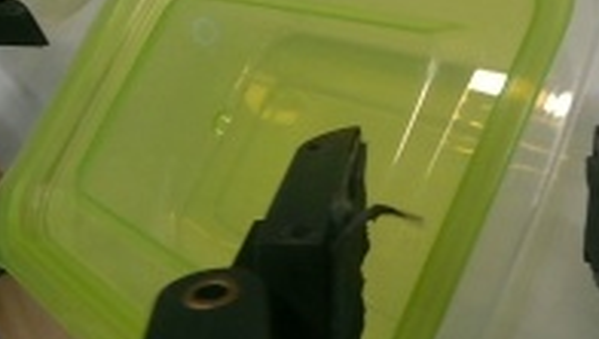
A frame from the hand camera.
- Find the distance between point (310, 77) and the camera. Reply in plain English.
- The distance from the camera to point (310, 77) is 20.3 cm.
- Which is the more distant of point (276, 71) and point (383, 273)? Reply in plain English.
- Of point (276, 71) and point (383, 273), the more distant from the viewpoint is point (276, 71).
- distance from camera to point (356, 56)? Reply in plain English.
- From where the picture was taken, point (356, 56) is about 19.3 cm away.
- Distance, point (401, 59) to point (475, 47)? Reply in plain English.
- A string stretched from point (401, 59) to point (475, 47) would measure 2.2 cm.
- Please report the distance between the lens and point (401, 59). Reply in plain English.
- In camera coordinates, point (401, 59) has a depth of 18.2 cm.
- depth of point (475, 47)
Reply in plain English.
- The scene depth at point (475, 47) is 16.9 cm.
